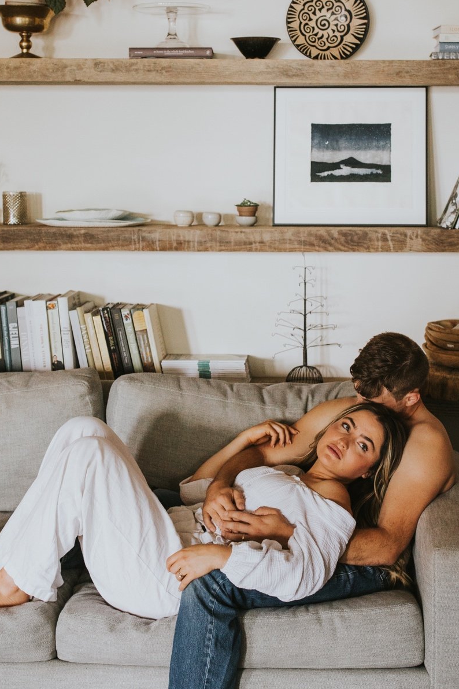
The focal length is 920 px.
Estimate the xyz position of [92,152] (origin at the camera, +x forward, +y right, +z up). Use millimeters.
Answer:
(3168, -475, 666)

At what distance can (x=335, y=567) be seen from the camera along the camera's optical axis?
2172mm

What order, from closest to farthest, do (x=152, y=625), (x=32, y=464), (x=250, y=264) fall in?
1. (x=152, y=625)
2. (x=32, y=464)
3. (x=250, y=264)

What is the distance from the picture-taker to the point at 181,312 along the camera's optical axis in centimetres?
325

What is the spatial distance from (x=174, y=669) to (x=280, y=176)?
1649 millimetres

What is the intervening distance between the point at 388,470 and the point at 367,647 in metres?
0.41

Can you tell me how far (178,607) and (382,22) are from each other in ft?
6.50

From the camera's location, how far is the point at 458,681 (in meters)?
2.10

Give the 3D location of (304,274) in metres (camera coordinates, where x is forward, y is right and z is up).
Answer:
(3.17, 0.26, 0.24)

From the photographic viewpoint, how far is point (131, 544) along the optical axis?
85.8 inches

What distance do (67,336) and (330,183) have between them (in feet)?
3.31

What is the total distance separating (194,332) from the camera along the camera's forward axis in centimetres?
325

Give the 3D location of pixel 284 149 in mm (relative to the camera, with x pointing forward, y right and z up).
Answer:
(3076, 184, 659)

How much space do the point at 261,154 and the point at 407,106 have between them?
517 millimetres

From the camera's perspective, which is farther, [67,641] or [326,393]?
[326,393]

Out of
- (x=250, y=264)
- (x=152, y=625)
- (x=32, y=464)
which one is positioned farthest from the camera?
(x=250, y=264)

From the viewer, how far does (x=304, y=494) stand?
222 cm

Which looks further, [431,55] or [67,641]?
[431,55]

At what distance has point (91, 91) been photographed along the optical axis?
313 centimetres

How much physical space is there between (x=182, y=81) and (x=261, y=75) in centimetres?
25

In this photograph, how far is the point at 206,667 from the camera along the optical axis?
81.2 inches

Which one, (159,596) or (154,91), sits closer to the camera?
(159,596)

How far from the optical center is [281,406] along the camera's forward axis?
2733 mm
